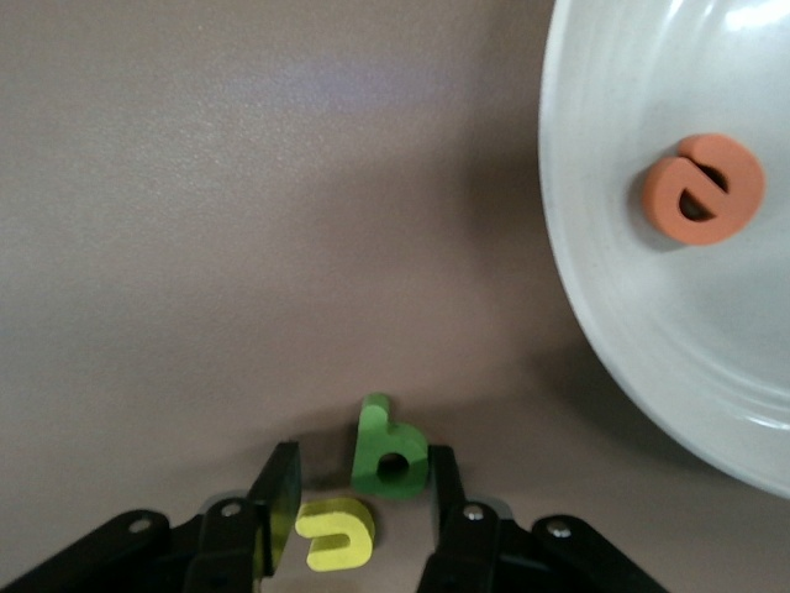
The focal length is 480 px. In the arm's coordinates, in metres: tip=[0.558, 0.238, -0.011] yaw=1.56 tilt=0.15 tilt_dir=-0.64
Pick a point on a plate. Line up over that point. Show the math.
Plate: at (686, 324)
Spot straight below the gripper: (366, 472)
Error right in the image ≈ 0.092 m
Error up in the image ≈ 0.058 m
Image right, in the arm's axes = (cos(yaw), sin(yaw)) = (cos(1.56), sin(1.56)) = (0.011, 1.000)
Image up, in the arm's axes = (-sin(yaw), cos(yaw)) = (-1.000, 0.011)
Move = error right × image right + error up × image up = 0.092 × (0.011, 1.000) + 0.058 × (-1.000, 0.011) = (-0.057, 0.093) m
Target = tip + move = (0.558, 0.238) + (-0.057, 0.093) = (0.501, 0.331) m
Length of the move = √((-0.057)² + 0.093²) = 0.109 m
Already lined up (within 0.02 m)? 0.109 ≥ 0.02, so no
